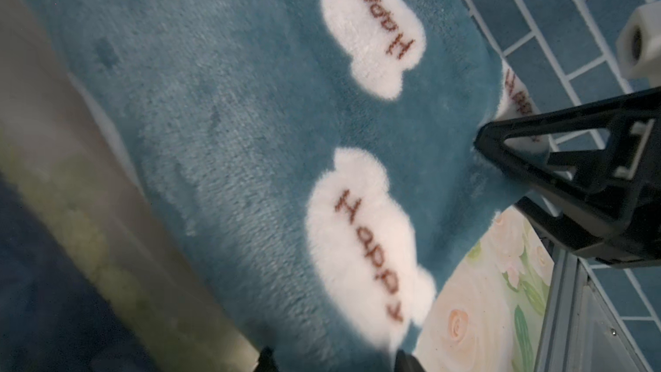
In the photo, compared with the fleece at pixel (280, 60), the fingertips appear lower.
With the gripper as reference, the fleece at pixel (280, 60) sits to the left.
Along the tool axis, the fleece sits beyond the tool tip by 0.050 meters.
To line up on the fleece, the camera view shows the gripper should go up.
